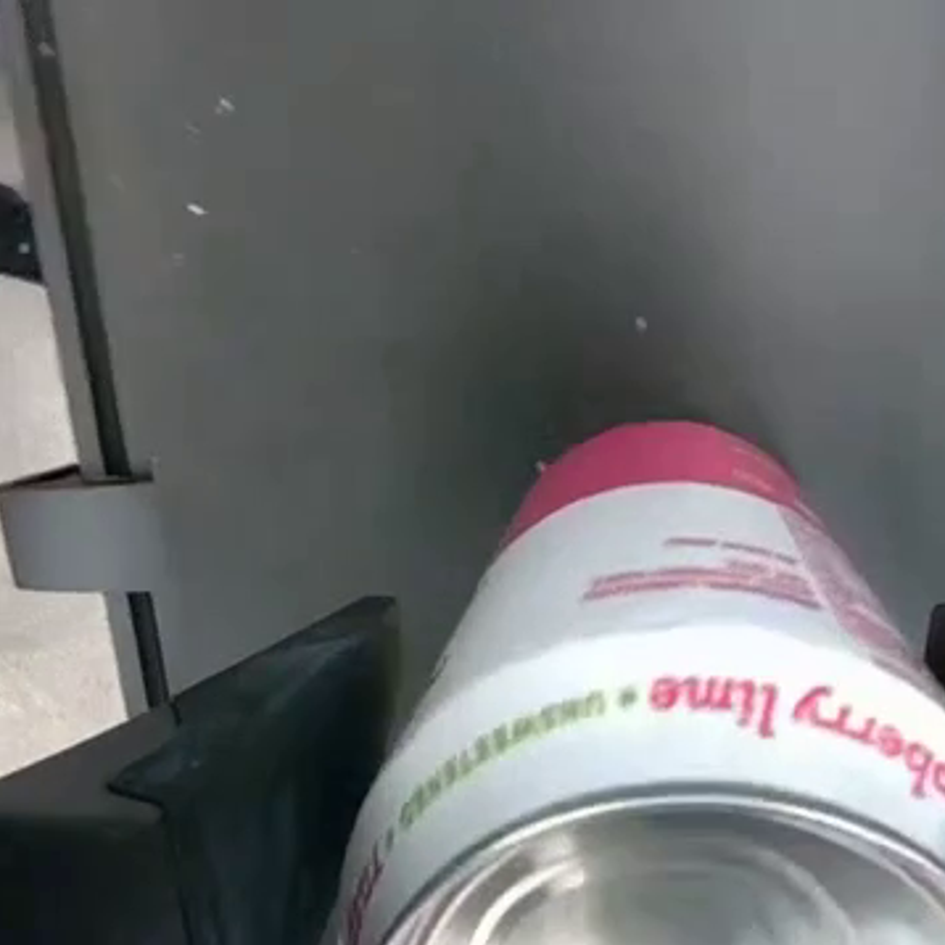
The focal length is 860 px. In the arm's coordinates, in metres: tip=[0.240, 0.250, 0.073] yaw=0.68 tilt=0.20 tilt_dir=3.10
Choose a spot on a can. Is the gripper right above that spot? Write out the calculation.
Can: at (692, 774)
Spot straight below the gripper: (669, 626)
Offset right in the picture ≈ 0.005 m
Offset up in the picture ≈ 0.009 m (measured in the arm's xy plane; from this camera angle, the point appears below the landing spot)
Picture right, in the arm's axes = (cos(yaw), sin(yaw)) = (cos(0.68), sin(0.68)) = (0.778, 0.629)
Picture up, in the arm's axes = (-sin(yaw), cos(yaw)) = (-0.629, 0.778)
Move = offset right × picture right + offset up × picture up = 0.005 × (0.778, 0.629) + 0.009 × (-0.629, 0.778) = (-0.002, 0.010) m
Goal = tip + move = (0.240, 0.250) + (-0.002, 0.010) = (0.238, 0.260) m
Length of the move = √((-0.002)² + 0.010²) = 0.010 m
Lined up (within 0.02 m)? 0.010 < 0.02, so yes
